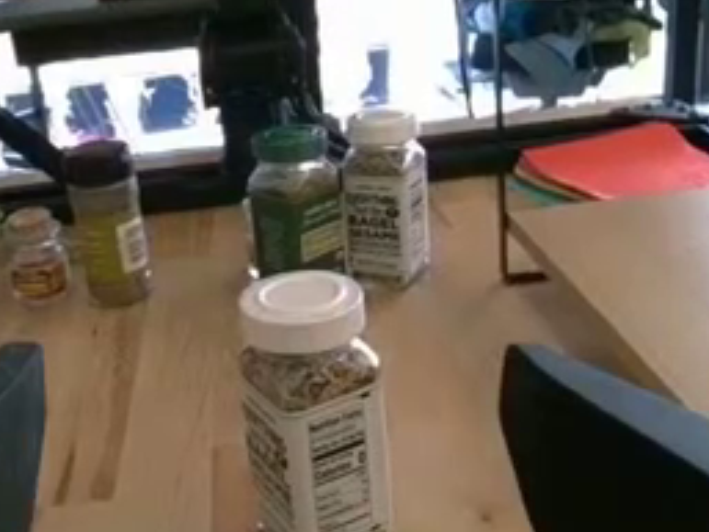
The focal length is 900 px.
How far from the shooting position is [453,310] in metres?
0.551

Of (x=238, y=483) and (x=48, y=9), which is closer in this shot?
(x=238, y=483)

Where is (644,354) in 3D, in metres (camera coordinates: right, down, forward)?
(0.117, 0.036, 0.402)

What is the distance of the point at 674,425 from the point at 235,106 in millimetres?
649

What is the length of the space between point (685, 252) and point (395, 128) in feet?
0.569

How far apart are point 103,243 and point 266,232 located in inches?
4.26

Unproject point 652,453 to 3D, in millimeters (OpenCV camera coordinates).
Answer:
(25, 16, 83)

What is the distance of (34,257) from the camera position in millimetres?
581

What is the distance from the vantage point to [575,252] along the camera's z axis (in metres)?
0.503

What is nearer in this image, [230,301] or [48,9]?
[230,301]

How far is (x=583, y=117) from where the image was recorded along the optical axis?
0.844 m

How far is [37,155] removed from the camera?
2.317ft

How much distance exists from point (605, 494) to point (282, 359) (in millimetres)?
228

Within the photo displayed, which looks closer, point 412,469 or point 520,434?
point 520,434

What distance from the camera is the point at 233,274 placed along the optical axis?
0.618 metres

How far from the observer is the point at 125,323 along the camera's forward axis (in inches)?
21.94

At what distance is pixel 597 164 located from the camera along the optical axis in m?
0.726
